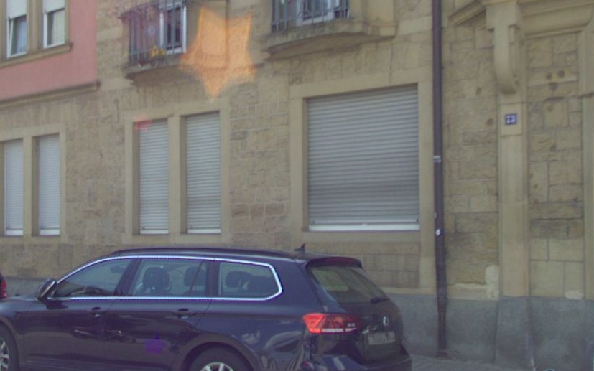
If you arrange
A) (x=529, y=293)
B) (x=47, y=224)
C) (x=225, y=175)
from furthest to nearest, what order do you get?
1. (x=47, y=224)
2. (x=225, y=175)
3. (x=529, y=293)

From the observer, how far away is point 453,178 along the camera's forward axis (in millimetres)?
9219

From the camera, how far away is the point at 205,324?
571 cm

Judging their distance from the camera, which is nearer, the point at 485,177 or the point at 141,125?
the point at 485,177

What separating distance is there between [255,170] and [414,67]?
2528mm

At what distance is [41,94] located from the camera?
12584mm

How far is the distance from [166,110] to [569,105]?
5.60m

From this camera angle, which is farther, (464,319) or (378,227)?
(378,227)

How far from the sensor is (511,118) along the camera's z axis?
888 cm

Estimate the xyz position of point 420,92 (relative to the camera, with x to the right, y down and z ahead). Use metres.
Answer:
(1.50, -1.13, 9.72)

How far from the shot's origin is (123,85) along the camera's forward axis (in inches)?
463

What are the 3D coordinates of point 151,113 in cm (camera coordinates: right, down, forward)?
(-235, -114, 1145)

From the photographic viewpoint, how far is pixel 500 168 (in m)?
8.97

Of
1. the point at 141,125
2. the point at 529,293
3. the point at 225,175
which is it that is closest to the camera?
the point at 529,293

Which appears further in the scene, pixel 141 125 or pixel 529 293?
pixel 141 125

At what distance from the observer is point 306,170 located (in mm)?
10209

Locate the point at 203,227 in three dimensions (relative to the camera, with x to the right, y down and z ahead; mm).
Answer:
(-1450, 634, 11083)

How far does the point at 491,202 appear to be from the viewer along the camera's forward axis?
29.7ft

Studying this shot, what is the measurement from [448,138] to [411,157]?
54 centimetres

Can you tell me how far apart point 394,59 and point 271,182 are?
228cm

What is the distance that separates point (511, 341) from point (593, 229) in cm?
147

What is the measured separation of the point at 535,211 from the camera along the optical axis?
28.9 ft

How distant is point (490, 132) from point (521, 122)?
347 millimetres
